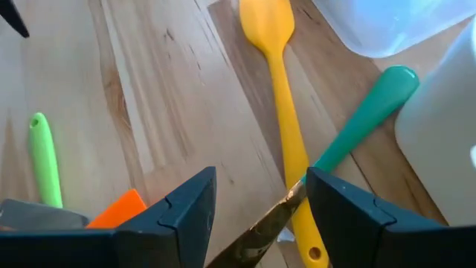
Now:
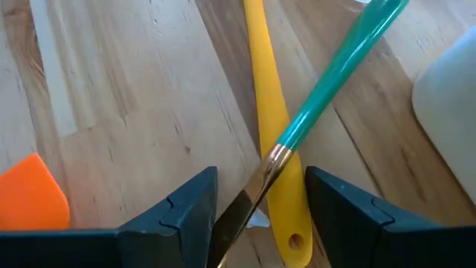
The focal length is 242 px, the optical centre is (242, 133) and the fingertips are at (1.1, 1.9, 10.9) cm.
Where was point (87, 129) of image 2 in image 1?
[161, 167]
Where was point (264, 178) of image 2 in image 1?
[287, 200]
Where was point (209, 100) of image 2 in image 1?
[246, 144]
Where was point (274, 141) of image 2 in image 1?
[297, 177]
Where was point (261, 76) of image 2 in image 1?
[284, 122]
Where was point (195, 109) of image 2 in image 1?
[236, 151]
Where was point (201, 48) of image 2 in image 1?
[237, 101]
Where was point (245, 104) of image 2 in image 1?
[273, 147]
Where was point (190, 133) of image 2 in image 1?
[233, 169]
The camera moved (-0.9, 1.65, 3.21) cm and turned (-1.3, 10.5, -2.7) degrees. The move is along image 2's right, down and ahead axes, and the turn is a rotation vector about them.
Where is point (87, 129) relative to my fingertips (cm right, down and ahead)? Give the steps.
Same point in image 1: (161, 167)
Lens distortion: small
Corrected for the turn = (161, 167) rotated by (1.3, -10.5, 2.7) degrees = (107, 159)
Shift in y = 159 - 129 = 30 px
Pixels from centre = 159 - 133 = 26 px
Depth = (focal length * move down - pixels from centre * move ahead) / shift = (242 * 1.65 - 26 * 3.21) / 30 = (399.3 - 83.46) / 30 = 315.84 / 30 = 10.5 cm
Right of the camera = (x - centre x) * depth / focal length = (87 - 242) * 10.5 / 242 = -6.7 cm
Down from the camera = (y - centre y) * depth / focal length = (129 - 133) * 10.5 / 242 = -0.2 cm
Offset = (right, down, depth) - fingertips = (-6.7, -0.2, 10.5) - (1.1, 1.9, 10.9) = (-7.8, -2.1, -0.4) cm
Between the fingers? no
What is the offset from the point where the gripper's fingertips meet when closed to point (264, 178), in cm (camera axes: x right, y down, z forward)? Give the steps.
Same point in image 1: (287, 200)
Lens distortion: small
Corrected for the turn = (287, 200) rotated by (1.3, -10.5, 2.7) degrees = (239, 194)
Shift in x = 239 - 264 = -25 px
Pixels from centre = 239 - 242 = -3 px
Depth = (focal length * move right - pixels from centre * move ahead) / shift = (242 * (-0.9) - (-3) * 3.21) / (-25) = (-217.8 - (-9.63)) / (-25) = -208.17 / (-25) = 8.3 cm
Right of the camera = (x - centre x) * depth / focal length = (264 - 242) * 8.3 / 242 = 0.8 cm
Down from the camera = (y - centre y) * depth / focal length = (178 - 133) * 8.3 / 242 = 1.5 cm
Offset = (right, down, depth) - fingertips = (0.8, 1.5, 8.3) - (1.1, 1.9, 10.9) = (-0.3, -0.4, -2.6) cm
Between the fingers? maybe
